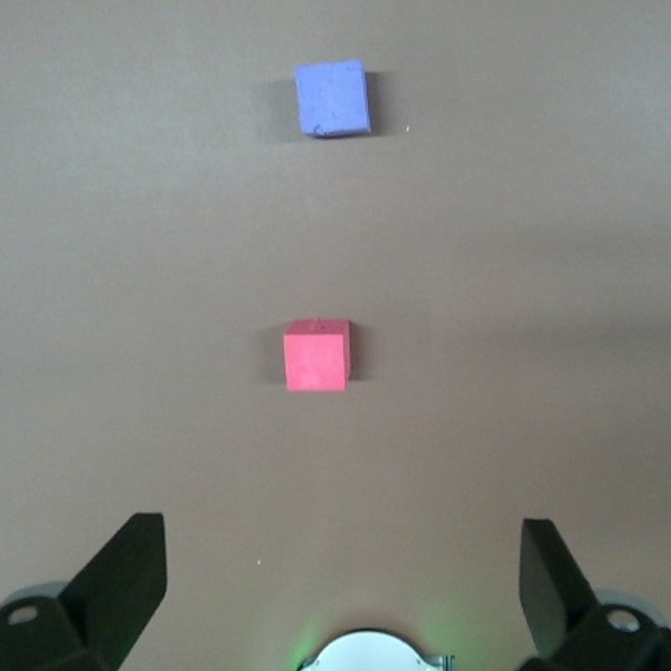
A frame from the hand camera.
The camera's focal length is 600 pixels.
Where does the red-pink cube sit laterally compared with the fingertips? Round it. 5 centimeters to the left, roughly.
How far in front of the tool tip does the red-pink cube sit along the gripper's pointing direction, ignoring sideways offset? Round it. The red-pink cube: 44 centimeters.
